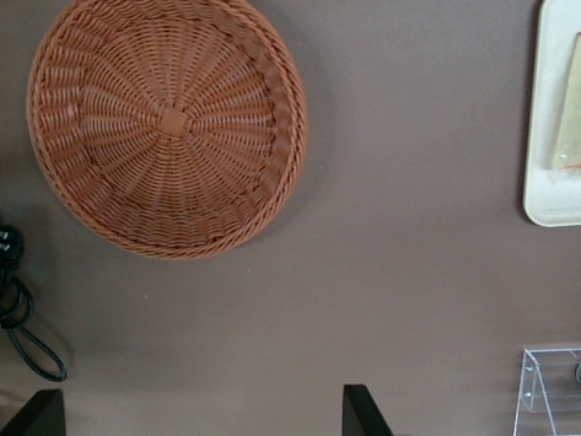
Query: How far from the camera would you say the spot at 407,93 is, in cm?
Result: 53.0cm
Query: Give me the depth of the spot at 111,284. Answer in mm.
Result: 607mm
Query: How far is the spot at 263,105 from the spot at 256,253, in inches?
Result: 7.2in
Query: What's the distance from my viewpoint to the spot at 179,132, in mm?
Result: 533mm
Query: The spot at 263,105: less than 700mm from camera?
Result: yep
